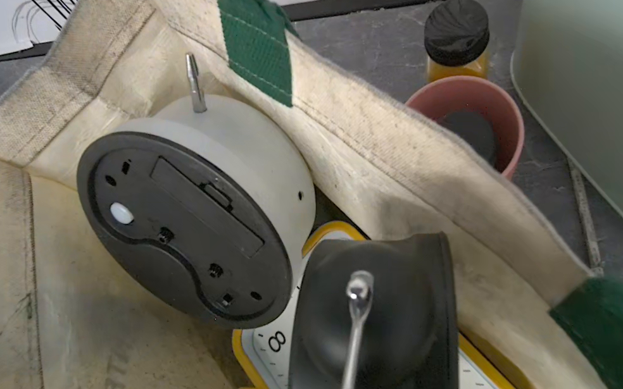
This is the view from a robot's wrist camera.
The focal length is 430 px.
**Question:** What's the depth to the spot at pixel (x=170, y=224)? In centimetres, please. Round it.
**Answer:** 21 centimetres

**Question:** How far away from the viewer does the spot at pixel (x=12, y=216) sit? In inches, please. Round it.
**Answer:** 8 inches

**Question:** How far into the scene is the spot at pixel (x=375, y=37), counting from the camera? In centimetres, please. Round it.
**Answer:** 43 centimetres

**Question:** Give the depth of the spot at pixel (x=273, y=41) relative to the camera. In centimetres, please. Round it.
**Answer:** 17 centimetres

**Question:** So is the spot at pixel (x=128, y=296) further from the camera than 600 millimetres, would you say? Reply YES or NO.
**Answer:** NO

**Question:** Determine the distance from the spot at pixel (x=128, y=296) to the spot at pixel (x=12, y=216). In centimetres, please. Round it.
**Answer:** 7 centimetres

